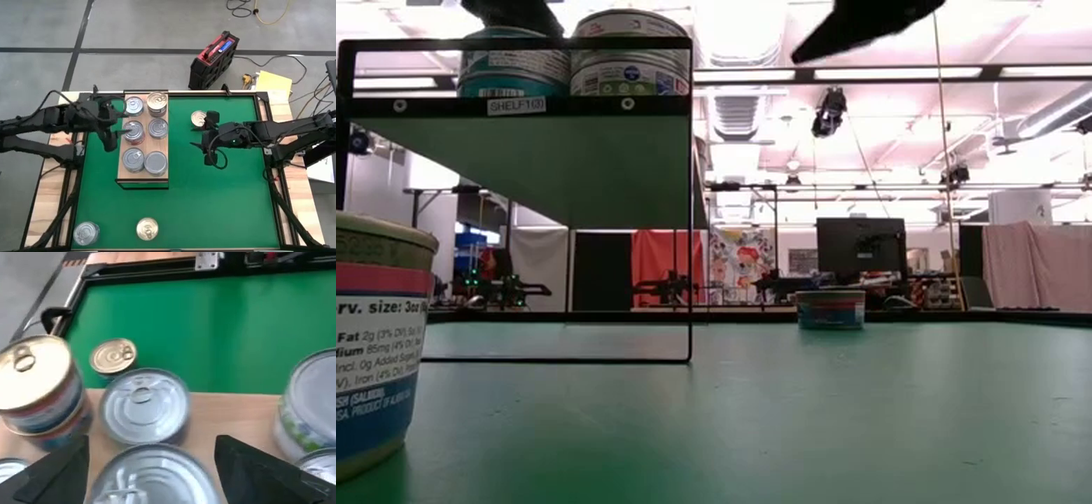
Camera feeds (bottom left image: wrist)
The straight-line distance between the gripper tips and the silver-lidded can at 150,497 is 7.6 centimetres.
